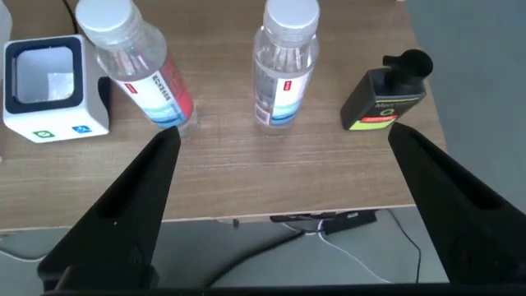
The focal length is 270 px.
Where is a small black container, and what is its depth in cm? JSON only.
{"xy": [382, 94], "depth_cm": 29.2}
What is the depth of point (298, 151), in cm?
37.5
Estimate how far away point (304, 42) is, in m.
0.208
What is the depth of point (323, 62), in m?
0.421
